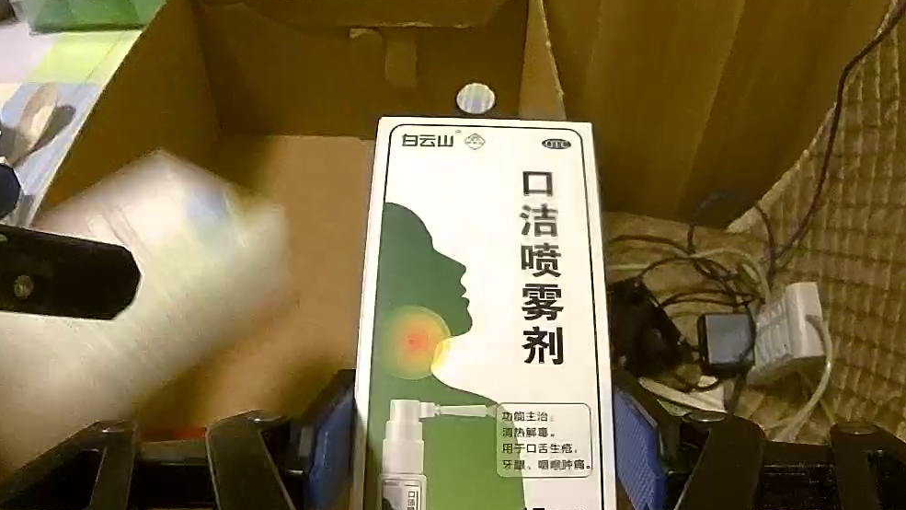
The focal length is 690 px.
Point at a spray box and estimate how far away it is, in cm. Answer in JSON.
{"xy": [482, 462], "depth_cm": 12.3}
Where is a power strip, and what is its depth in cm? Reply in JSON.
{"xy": [788, 341], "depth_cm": 60.0}
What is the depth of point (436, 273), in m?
0.140
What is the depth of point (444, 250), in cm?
14.3
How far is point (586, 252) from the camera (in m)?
0.144
